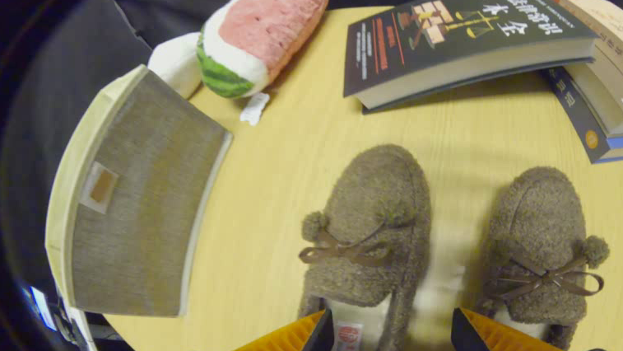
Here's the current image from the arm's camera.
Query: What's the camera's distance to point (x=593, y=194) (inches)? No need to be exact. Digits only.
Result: 6
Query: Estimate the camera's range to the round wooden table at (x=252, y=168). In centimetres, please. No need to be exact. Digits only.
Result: 31
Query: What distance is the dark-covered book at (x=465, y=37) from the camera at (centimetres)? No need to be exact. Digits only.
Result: 19
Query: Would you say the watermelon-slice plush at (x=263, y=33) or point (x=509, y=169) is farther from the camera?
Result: watermelon-slice plush at (x=263, y=33)
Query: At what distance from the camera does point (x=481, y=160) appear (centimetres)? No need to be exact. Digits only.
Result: 21
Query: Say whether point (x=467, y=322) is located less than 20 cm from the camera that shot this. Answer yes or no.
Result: yes
